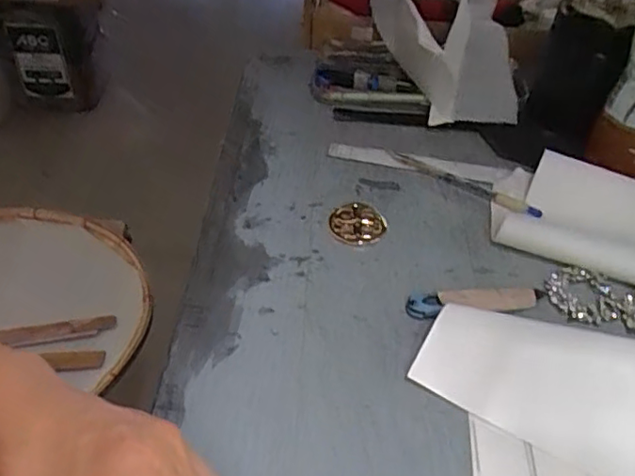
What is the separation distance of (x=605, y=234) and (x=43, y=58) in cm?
177.2

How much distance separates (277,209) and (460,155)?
0.588 ft

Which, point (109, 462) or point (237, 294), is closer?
point (109, 462)

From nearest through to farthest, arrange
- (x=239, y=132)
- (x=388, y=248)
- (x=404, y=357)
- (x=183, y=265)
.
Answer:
(x=404, y=357) → (x=388, y=248) → (x=239, y=132) → (x=183, y=265)

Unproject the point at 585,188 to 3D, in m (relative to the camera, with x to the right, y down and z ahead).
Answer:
(0.223, -0.041, 0.504)

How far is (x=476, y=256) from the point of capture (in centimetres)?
46.2

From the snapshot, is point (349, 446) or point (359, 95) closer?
point (349, 446)

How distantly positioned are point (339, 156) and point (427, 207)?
10.0 cm

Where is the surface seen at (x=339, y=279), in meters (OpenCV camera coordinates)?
(0.016, 0.031, 0.450)

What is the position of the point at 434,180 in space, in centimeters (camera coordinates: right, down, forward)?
(10.2, -5.1, 53.3)

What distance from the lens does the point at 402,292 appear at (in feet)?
1.441

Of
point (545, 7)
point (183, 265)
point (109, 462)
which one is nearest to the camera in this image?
point (109, 462)

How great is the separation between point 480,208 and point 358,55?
0.868ft

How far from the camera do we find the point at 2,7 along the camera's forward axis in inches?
66.12

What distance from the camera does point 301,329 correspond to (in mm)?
416

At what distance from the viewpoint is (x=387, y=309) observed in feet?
1.404

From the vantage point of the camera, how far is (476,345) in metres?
0.391

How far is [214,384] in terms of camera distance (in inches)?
15.13

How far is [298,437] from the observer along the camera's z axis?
1.178 feet

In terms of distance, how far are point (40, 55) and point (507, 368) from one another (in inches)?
71.86

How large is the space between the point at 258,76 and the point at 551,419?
0.492 meters

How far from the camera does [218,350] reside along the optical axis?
1.326ft

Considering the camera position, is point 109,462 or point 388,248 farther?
point 388,248
